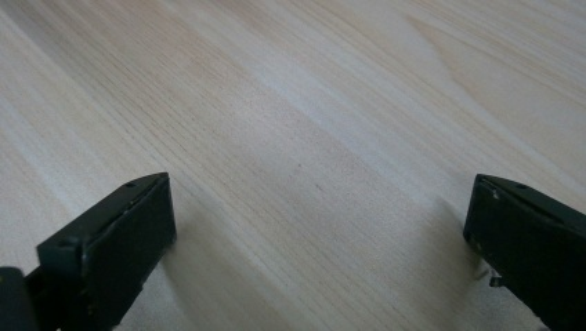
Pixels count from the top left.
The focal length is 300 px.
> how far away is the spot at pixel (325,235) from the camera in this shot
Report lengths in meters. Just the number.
0.098
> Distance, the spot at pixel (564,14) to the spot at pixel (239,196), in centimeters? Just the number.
16.4
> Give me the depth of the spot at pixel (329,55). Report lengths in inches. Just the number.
4.9
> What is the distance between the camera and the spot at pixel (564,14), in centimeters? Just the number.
13.5
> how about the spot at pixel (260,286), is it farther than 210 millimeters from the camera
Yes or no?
no
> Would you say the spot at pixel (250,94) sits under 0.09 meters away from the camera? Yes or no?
no
